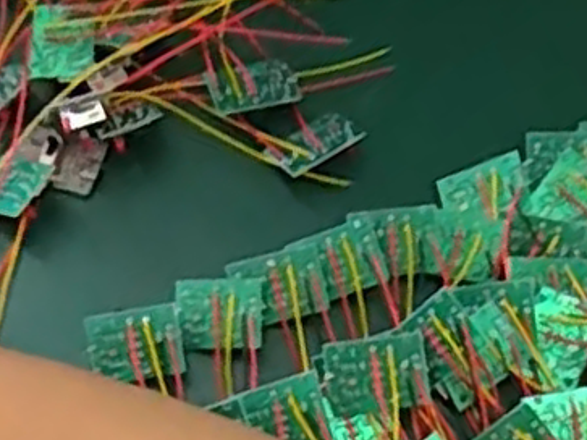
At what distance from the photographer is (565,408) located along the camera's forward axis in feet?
1.190

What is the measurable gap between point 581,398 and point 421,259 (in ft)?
0.265

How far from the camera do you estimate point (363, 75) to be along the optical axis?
0.451m

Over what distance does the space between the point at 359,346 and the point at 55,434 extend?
116 millimetres

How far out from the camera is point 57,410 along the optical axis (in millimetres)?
299

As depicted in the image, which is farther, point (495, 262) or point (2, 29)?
point (2, 29)

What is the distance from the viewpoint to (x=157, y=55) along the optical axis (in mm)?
434

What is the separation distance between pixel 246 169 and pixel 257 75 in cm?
4.6

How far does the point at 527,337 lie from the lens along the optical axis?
0.380m

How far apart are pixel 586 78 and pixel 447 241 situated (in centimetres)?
11.0

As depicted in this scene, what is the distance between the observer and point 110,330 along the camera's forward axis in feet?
1.262

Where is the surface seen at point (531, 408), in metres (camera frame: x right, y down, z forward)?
(0.085, 0.067, 0.360)

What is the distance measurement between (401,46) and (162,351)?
179 millimetres

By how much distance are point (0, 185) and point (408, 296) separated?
0.167 metres

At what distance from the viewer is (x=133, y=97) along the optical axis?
427 mm

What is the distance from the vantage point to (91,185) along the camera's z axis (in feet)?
1.395

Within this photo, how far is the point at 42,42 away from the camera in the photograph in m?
0.443

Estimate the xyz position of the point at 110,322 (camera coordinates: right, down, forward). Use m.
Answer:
(-0.068, 0.038, 0.385)

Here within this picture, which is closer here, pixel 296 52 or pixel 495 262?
pixel 495 262

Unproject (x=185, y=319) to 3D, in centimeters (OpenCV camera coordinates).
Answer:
(-4.1, 3.8, 39.0)
